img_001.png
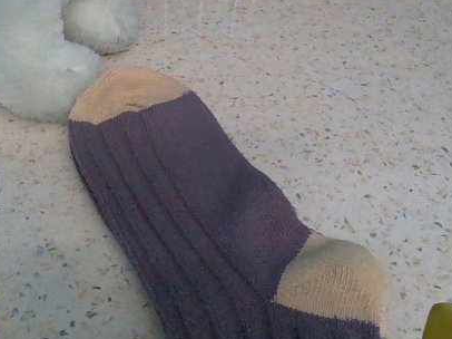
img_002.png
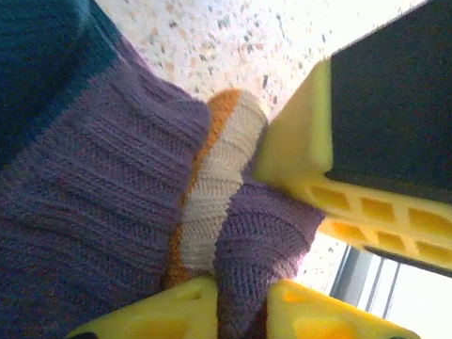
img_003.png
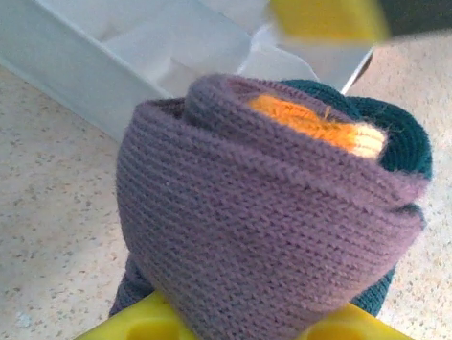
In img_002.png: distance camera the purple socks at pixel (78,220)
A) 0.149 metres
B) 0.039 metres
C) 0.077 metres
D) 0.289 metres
C
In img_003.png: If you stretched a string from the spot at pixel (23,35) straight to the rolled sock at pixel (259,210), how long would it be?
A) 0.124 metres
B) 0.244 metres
B
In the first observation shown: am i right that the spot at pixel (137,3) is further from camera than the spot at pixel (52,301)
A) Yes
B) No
A
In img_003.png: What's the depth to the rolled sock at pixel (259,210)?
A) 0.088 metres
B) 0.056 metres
B
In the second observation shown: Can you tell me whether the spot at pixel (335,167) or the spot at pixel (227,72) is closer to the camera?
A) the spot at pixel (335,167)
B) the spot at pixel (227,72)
A
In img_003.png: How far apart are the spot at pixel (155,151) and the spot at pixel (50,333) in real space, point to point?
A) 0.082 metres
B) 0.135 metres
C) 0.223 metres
C
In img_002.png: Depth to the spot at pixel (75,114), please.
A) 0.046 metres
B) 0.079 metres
B
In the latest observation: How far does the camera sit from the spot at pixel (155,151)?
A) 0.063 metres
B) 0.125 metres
A
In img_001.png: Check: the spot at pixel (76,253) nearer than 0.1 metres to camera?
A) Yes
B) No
B
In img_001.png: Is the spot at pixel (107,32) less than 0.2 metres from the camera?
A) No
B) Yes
A
